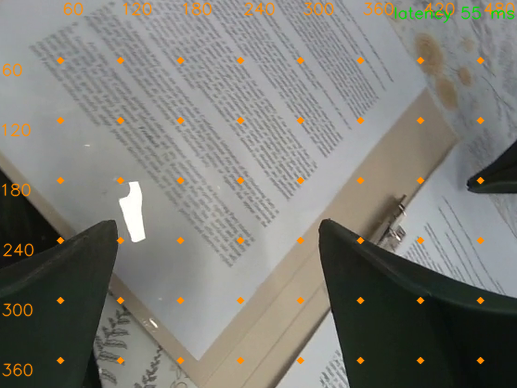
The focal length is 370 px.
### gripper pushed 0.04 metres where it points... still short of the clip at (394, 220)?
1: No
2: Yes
2

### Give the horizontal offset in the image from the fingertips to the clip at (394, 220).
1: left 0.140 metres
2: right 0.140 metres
2

